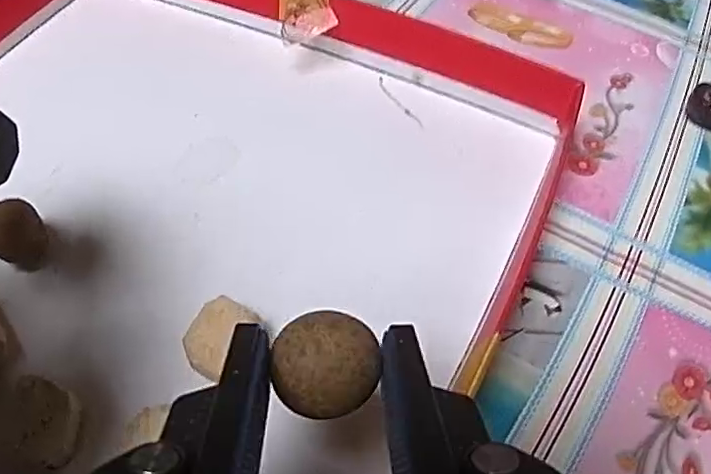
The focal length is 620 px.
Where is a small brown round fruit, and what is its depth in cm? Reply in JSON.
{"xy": [322, 357], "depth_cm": 11.0}
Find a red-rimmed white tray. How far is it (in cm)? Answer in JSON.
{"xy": [372, 172], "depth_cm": 21.9}
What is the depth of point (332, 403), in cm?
11.0
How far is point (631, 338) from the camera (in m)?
0.172
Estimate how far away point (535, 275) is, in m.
0.191
